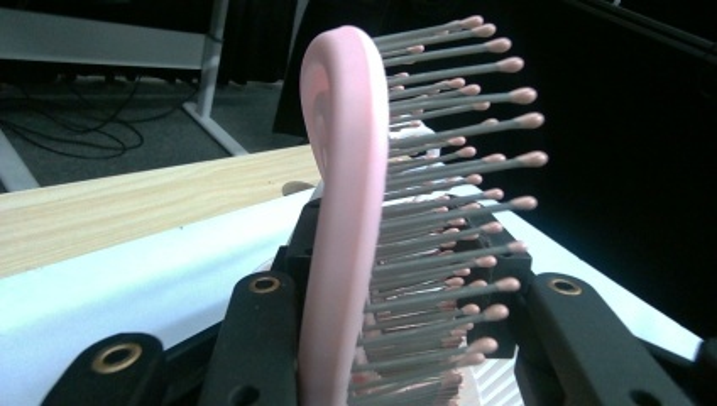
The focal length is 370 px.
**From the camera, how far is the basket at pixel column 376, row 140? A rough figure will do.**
This photo doesn't show any basket.

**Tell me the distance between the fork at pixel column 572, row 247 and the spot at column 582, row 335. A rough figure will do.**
I don't see any fork in this image.

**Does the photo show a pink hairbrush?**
yes

